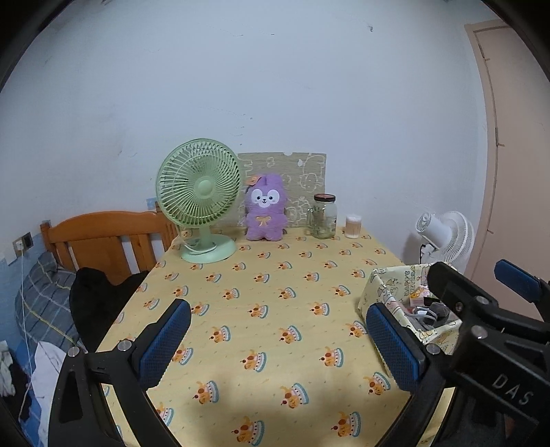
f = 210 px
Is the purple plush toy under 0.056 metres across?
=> no
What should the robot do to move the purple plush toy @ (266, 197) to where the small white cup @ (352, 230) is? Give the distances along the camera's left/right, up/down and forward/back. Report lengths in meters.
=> 0.294 to the right / 0.102 down / 0.031 forward
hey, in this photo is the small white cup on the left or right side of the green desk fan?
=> right
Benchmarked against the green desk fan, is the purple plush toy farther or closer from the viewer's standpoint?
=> farther
